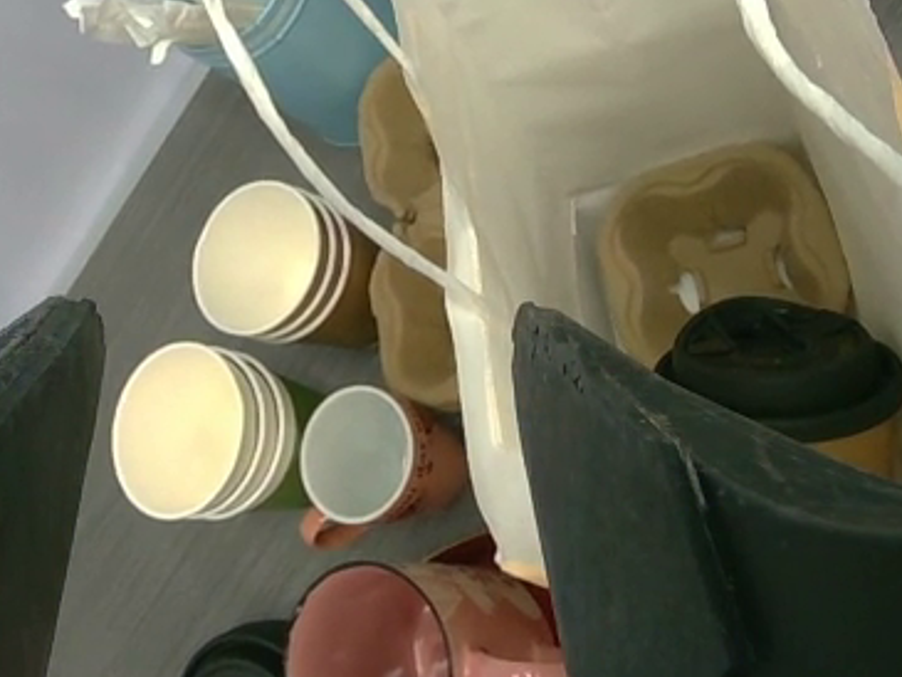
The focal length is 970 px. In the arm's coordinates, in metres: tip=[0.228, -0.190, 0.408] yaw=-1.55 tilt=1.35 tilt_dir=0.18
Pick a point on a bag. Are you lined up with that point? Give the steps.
Bag: pixel (611, 23)
Spot straight below the gripper: (800, 526)
Error right in the image ~ 0.000 m
Error up in the image ~ 0.167 m
Image right, in the arm's axes = (cos(yaw), sin(yaw)) = (cos(-1.55), sin(-1.55)) = (0.021, -1.000)
Image up, in the arm's axes = (-sin(yaw), cos(yaw)) = (1.000, 0.021)
Move = error right * image right + error up * image up = 0.000 * (0.021, -1.000) + 0.167 * (1.000, 0.021) = (0.167, 0.004) m
Goal = tip + move = (0.228, -0.190) + (0.167, 0.004) = (0.395, -0.186) m
Distance to move = sqrt(0.167**2 + 0.004**2) = 0.167 m
Lined up (within 0.02 m)? 0.167 >= 0.02, so no
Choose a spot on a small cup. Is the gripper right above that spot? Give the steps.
Small cup: pixel (381, 460)
Spot straight below the gripper: (800, 526)
Error right in the image ~ -0.179 m
Error up in the image ~ 0.039 m
Image right, in the arm's axes = (cos(yaw), sin(yaw)) = (cos(-1.55), sin(-1.55)) = (0.021, -1.000)
Image up, in the arm's axes = (-sin(yaw), cos(yaw)) = (1.000, 0.021)
Move = error right * image right + error up * image up = -0.179 * (0.021, -1.000) + 0.039 * (1.000, 0.021) = (0.035, 0.180) m
Goal = tip + move = (0.228, -0.190) + (0.035, 0.180) = (0.263, -0.010) m
Distance to move = sqrt(0.035**2 + 0.180**2) = 0.183 m
Lined up (within 0.02 m)? 0.183 >= 0.02, so no
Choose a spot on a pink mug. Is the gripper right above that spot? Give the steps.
Pink mug: pixel (418, 665)
Spot straight below the gripper: (800, 526)
Error right in the image ~ -0.200 m
Error up in the image ~ -0.059 m
Image right, in the arm's axes = (cos(yaw), sin(yaw)) = (cos(-1.55), sin(-1.55)) = (0.021, -1.000)
Image up, in the arm's axes = (-sin(yaw), cos(yaw)) = (1.000, 0.021)
Move = error right * image right + error up * image up = -0.200 * (0.021, -1.000) + (-0.059) * (1.000, 0.021) = (-0.063, 0.199) m
Goal = tip + move = (0.228, -0.190) + (-0.063, 0.199) = (0.165, 0.009) m
Distance to move = sqrt((-0.063)**2 + 0.199**2) = 0.209 m
Lined up (within 0.02 m)? 0.209 >= 0.02, so no
